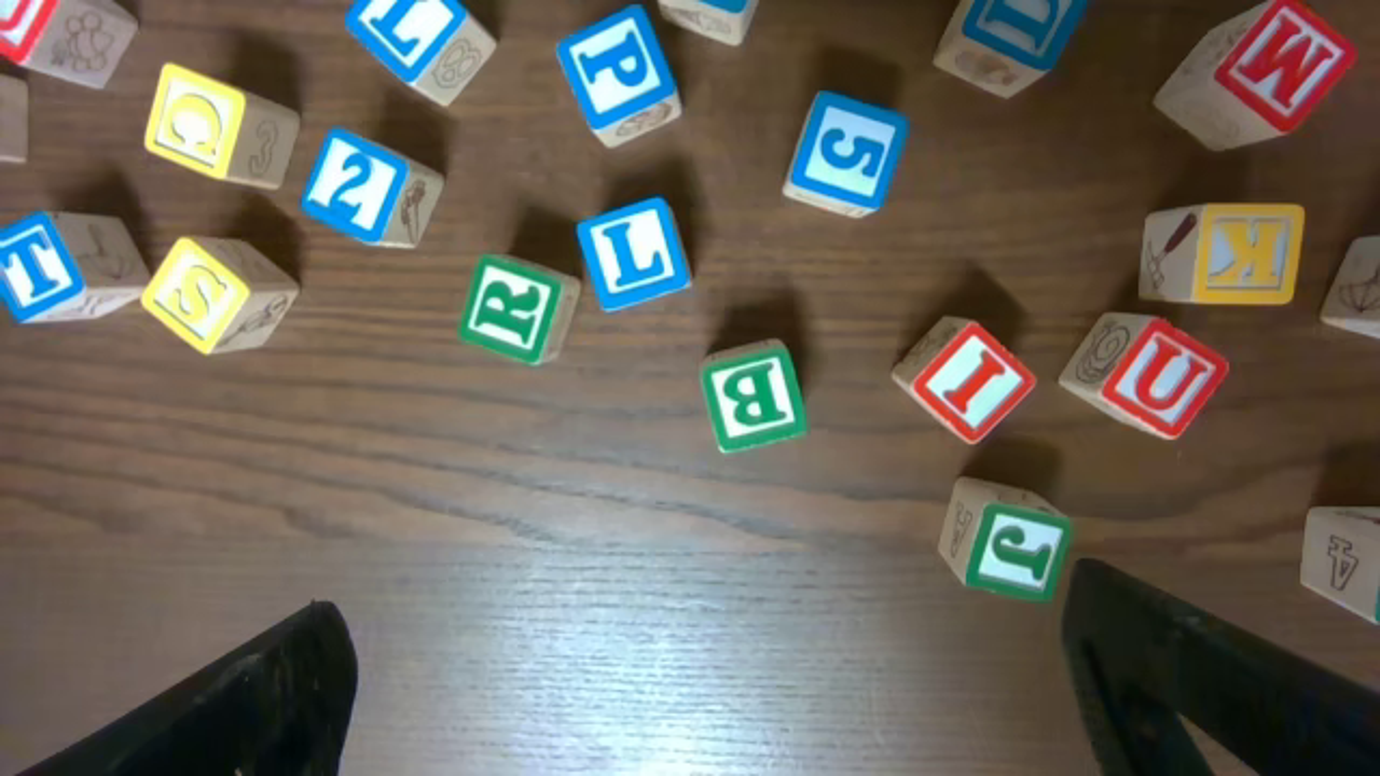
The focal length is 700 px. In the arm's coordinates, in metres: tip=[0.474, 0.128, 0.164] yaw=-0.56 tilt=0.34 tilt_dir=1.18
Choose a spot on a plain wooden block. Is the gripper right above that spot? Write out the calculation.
Plain wooden block: pixel (1340, 570)
Spot straight below the gripper: (711, 434)
Offset right in the picture ≈ 0.217 m
Offset up in the picture ≈ -0.042 m
Picture right, in the arm's axes = (cos(yaw), sin(yaw)) = (cos(-0.56), sin(-0.56)) = (0.847, -0.531)
Picture up, in the arm's axes = (-sin(yaw), cos(yaw)) = (0.531, 0.847)
Move = offset right × picture right + offset up × picture up = 0.217 × (0.847, -0.531) + (-0.042) × (0.531, 0.847) = (0.161, -0.151) m
New position = tip + move = (0.474, 0.128) + (0.161, -0.151) = (0.635, -0.023) m
Length of the move = √(0.161² + (-0.151)²) = 0.221 m
Lined up (within 0.02 m)? 0.221 ≥ 0.02, so no
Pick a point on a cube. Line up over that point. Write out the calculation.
Cube: pixel (615, 65)
Spot straight below the gripper: (711, 434)
Offset right in the picture ≈ -0.030 m
Offset up in the picture ≈ 0.121 m
Picture right, in the arm's axes = (cos(yaw), sin(yaw)) = (cos(-0.56), sin(-0.56)) = (0.847, -0.531)
Picture up, in the arm's axes = (-sin(yaw), cos(yaw)) = (0.531, 0.847)
Move = offset right × picture right + offset up × picture up = -0.030 × (0.847, -0.531) + 0.121 × (0.531, 0.847) = (0.039, 0.118) m
New position = tip + move = (0.474, 0.128) + (0.039, 0.118) = (0.513, 0.246) m
Length of the move = √(0.039² + 0.118²) = 0.124 m
Lined up to begin with (within 0.02 m)? 0.124 ≥ 0.02, so no
